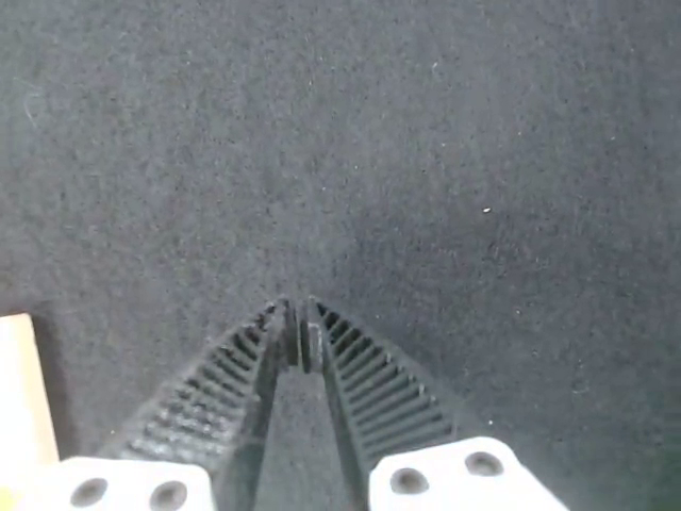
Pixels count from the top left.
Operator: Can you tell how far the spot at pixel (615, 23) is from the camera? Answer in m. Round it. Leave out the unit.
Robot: 0.14
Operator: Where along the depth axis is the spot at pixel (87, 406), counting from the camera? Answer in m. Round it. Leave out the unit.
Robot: 0.15
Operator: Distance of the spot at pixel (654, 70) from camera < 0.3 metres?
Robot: yes
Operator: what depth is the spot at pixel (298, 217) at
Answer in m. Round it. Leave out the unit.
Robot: 0.15
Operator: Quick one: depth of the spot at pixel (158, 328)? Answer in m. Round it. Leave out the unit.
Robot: 0.15
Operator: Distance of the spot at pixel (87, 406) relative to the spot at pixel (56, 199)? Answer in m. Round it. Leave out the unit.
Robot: 0.07
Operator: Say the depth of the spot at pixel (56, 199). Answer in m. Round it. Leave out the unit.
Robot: 0.15
